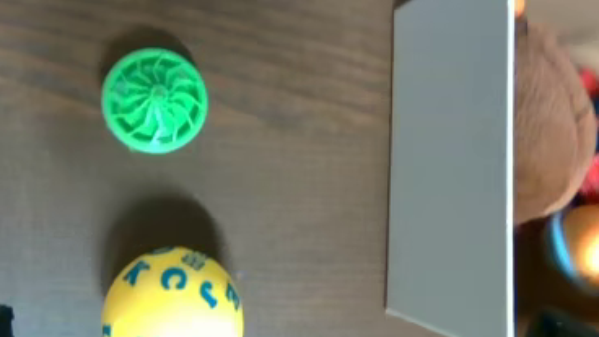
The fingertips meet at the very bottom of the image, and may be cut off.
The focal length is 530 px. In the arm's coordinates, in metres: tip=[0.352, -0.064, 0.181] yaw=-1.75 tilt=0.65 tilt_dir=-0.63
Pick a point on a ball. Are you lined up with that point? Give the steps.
Ball: pixel (171, 311)
Spot straight below the gripper: (154, 262)
Gap right in the picture ~ 0.007 m
Gap up in the picture ~ -0.019 m
Picture right, in the arm's axes = (cos(yaw), sin(yaw)) = (cos(-1.75), sin(-1.75)) = (-0.178, -0.984)
Picture up, in the arm's axes = (-sin(yaw), cos(yaw)) = (0.984, -0.178)
Move = gap right * picture right + gap up * picture up = 0.007 * (-0.178, -0.984) + (-0.019) * (0.984, -0.178) = (-0.020, -0.004) m
New position = tip + move = (0.352, -0.064) + (-0.020, -0.004) = (0.332, -0.068) m
Distance to move = sqrt((-0.020)**2 + (-0.004)**2) = 0.02040 m
Lined up (within 0.02 m)? 0.02040 >= 0.02, so no
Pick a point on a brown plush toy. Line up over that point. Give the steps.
Brown plush toy: pixel (555, 119)
Spot straight below the gripper: (154, 262)
Gap right in the picture ~ 0.179 m
Gap up in the picture ~ 0.067 m
Picture right, in the arm's axes = (cos(yaw), sin(yaw)) = (cos(-1.75), sin(-1.75)) = (-0.178, -0.984)
Picture up, in the arm's axes = (-sin(yaw), cos(yaw)) = (0.984, -0.178)
Move = gap right * picture right + gap up * picture up = 0.179 * (-0.178, -0.984) + 0.067 * (0.984, -0.178) = (0.034, -0.188) m
New position = tip + move = (0.352, -0.064) + (0.034, -0.188) = (0.386, -0.252) m
Distance to move = sqrt(0.034**2 + (-0.188)**2) = 0.191 m
Lined up already (within 0.02 m)? 0.191 >= 0.02, so no
